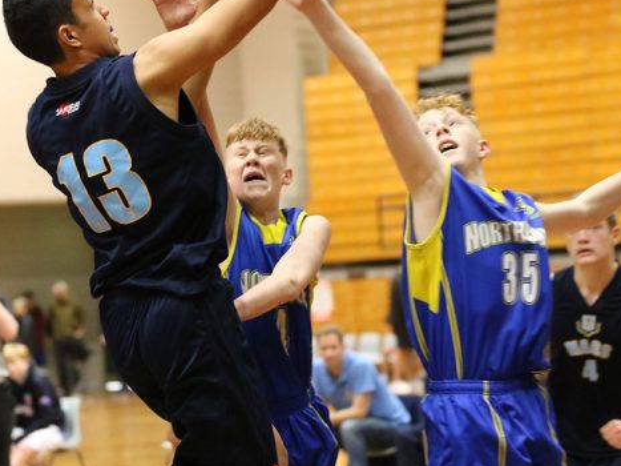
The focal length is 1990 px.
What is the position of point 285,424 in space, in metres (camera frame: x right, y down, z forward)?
(-0.08, 0.64, 6.63)

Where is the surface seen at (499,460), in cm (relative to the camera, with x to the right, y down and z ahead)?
(53, 64, 559)

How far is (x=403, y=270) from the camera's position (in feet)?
19.8

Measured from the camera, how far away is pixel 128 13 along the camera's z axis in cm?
1343

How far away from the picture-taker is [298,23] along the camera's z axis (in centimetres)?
3097

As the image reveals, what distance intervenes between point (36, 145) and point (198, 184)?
530 mm

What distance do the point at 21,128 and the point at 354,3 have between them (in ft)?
33.1

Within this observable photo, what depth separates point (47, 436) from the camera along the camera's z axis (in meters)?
15.5

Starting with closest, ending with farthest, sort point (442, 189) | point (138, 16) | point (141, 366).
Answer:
1. point (141, 366)
2. point (442, 189)
3. point (138, 16)

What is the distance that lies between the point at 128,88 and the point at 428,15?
28.4m

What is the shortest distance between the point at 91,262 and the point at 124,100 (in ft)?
109

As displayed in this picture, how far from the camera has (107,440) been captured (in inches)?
935

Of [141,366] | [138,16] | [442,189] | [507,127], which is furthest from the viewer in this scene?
[507,127]

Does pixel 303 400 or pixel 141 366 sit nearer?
pixel 141 366

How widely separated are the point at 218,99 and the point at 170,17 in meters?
11.1

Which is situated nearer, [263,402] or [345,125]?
[263,402]

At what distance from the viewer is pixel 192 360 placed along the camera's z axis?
4.75 m

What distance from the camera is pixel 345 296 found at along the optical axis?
29118 millimetres

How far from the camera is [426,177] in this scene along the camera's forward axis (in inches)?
227

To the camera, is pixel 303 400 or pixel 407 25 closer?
pixel 303 400

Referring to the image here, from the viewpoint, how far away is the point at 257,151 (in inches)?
271

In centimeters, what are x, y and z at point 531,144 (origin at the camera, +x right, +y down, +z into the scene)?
(323, -129, 2907)

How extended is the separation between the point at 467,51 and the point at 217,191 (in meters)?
28.0
